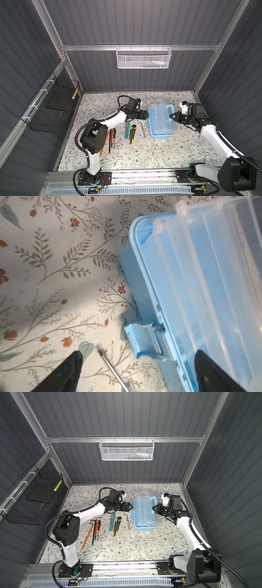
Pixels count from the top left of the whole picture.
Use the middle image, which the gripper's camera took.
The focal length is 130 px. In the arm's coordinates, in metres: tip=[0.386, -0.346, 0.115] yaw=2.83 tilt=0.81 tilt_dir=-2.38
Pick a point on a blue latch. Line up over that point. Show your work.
Blue latch: pixel (142, 342)
Where the gripper would land: (104, 338)
Offset right in the picture: about 0.040 m
Offset up in the picture: about -0.002 m
Picture right, in the arm's axes = (cos(yaw), sin(yaw)) = (cos(2.83), sin(2.83)) = (-0.952, 0.307)
Picture up, in the arm's axes = (-sin(yaw), cos(yaw)) = (-0.307, -0.952)
Move = offset right * picture right + offset up * picture up = 0.040 * (-0.952, 0.307) + (-0.002) * (-0.307, -0.952) = (-0.037, 0.014) m
New position = tip + move = (0.386, -0.346) + (-0.037, 0.014) = (0.349, -0.332) m
Length of the move = sqrt((-0.037)^2 + 0.014^2) = 0.040 m
Lined up to begin with (within 0.02 m)? 0.040 >= 0.02, so no
